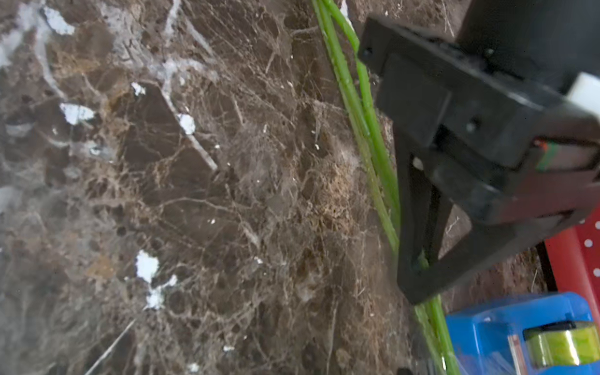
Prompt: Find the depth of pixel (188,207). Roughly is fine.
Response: 15 cm

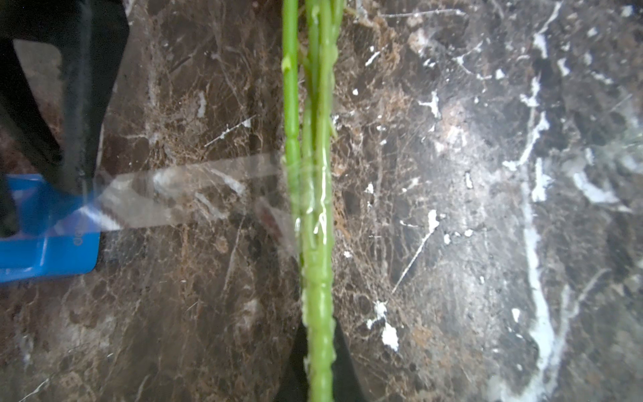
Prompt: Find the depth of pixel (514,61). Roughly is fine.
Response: 12 cm

